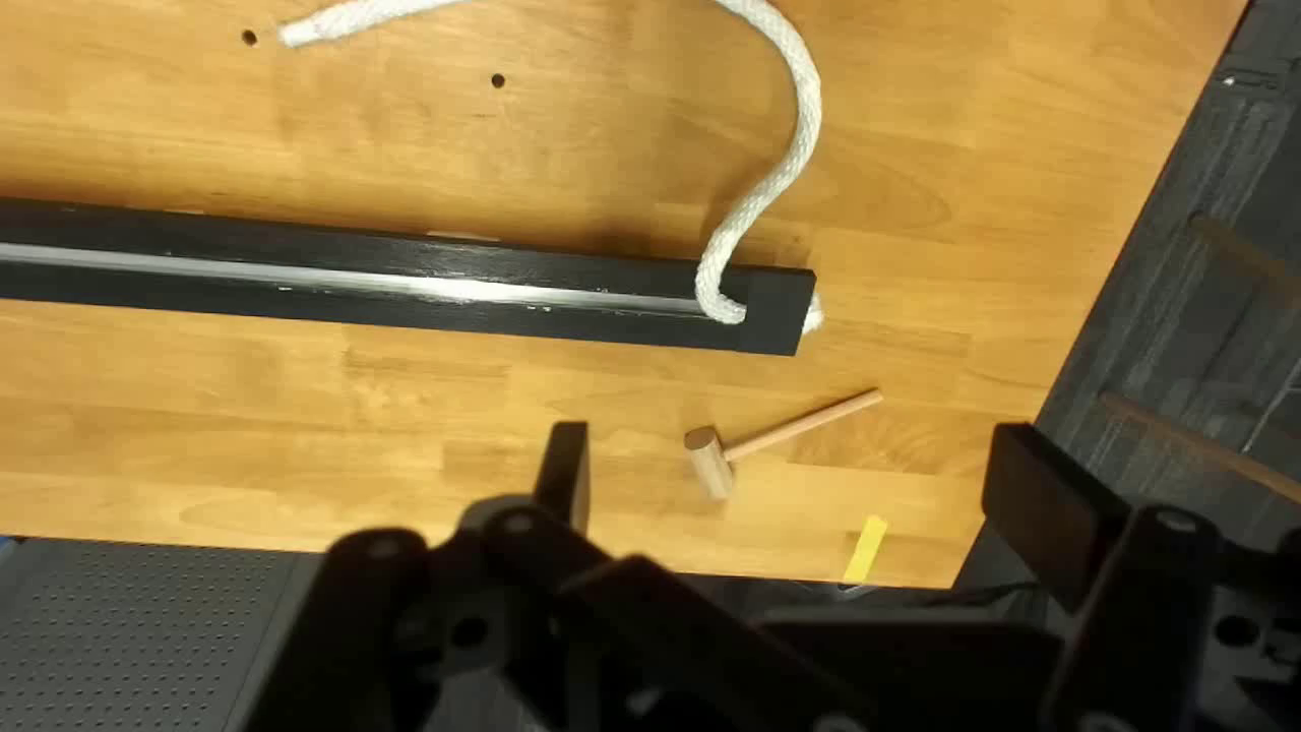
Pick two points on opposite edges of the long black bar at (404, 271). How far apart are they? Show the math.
Real span ≈ 6.6 cm
Opposite edges: (400, 326), (407, 236)
Span in the image = √((407 - 400)² + (326 - 236)²) = 90 px
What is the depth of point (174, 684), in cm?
119.2
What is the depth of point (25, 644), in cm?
120.3
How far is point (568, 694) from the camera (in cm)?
9.9
